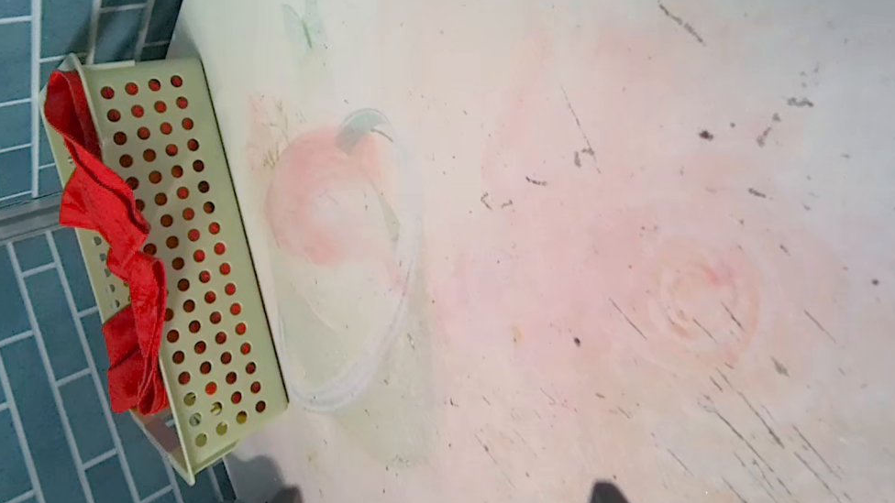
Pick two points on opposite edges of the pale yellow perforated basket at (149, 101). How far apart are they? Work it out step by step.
Physical size: about 27.1 cm
Edge pixels: (121, 64), (222, 458)
Apparent size = sqrt((222 - 121)^2 + (458 - 64)^2) = 407 px
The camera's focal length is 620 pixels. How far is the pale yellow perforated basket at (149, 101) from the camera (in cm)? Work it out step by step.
Distance from the camera = focal length * physical size / apparent size = 620 * 27.1 / 407 = 41.3 cm
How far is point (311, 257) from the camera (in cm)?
39.8
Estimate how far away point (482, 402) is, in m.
0.292
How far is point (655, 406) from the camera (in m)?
0.215
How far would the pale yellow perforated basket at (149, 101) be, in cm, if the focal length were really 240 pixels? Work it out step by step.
Distance from the camera = focal length * physical size / apparent size = 240 * 27.1 / 407 = 16.0 cm
